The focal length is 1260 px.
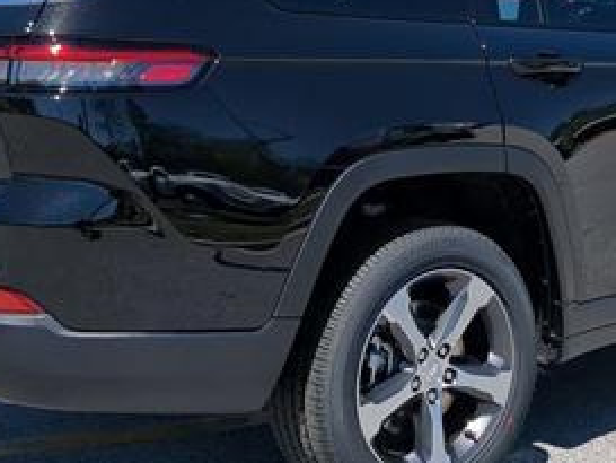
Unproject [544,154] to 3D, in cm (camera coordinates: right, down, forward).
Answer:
(70, -23, 367)

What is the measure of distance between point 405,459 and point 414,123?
982mm

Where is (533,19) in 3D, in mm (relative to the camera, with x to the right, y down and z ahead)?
(688, -647, 3782)

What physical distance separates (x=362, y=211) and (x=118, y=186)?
0.77 meters

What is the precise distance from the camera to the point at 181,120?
3049mm

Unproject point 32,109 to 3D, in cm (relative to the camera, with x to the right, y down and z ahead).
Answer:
(-64, -28, 298)

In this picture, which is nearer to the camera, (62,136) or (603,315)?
(62,136)

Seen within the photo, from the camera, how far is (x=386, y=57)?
3388mm

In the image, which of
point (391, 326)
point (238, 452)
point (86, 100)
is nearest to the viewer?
point (86, 100)

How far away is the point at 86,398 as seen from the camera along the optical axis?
3.14 metres

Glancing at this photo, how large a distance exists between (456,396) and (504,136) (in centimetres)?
82

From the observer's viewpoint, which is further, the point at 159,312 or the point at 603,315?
the point at 603,315

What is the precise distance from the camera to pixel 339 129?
327 cm

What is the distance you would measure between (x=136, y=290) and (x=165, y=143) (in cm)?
37

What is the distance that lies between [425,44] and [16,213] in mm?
1206

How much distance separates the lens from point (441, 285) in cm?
369

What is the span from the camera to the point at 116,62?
2999mm

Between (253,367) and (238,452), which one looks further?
(238,452)

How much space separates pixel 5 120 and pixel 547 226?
164 centimetres

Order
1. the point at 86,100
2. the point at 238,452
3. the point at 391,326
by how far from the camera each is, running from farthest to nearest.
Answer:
the point at 238,452
the point at 391,326
the point at 86,100

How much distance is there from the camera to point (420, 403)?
3625 millimetres

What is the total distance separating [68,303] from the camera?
10.0 feet

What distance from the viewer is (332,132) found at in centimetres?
325
